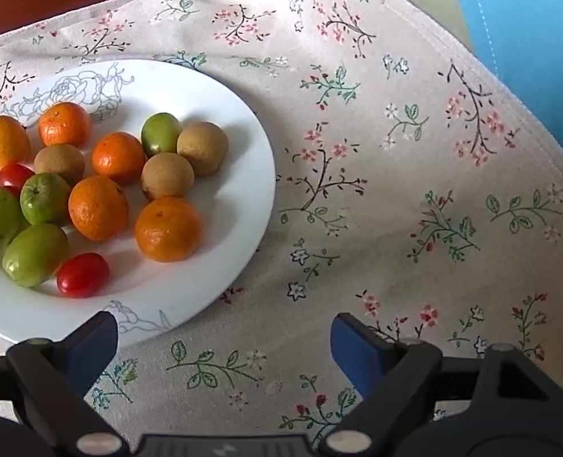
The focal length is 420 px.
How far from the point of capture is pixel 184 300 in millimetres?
188

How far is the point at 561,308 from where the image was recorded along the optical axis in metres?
0.19

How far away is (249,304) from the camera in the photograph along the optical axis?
0.20 meters

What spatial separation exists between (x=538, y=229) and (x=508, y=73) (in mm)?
78

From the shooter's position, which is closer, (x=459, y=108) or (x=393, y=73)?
(x=459, y=108)

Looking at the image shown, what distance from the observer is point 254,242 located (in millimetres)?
206

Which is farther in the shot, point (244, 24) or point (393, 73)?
point (244, 24)

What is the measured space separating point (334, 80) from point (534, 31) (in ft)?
0.51

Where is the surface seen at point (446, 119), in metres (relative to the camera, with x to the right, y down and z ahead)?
(0.092, -0.059, 0.218)

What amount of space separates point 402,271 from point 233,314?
0.301ft

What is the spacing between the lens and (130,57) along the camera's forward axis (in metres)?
0.28

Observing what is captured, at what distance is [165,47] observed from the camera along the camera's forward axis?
29.8 centimetres

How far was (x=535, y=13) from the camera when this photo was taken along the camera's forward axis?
0.14 meters

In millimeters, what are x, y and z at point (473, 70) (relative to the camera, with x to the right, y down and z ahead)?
(98, -77, 185)

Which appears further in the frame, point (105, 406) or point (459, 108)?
point (459, 108)

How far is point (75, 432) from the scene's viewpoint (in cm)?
5.6

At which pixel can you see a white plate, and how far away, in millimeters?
(234, 134), 244 millimeters

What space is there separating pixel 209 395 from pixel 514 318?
16.7 centimetres
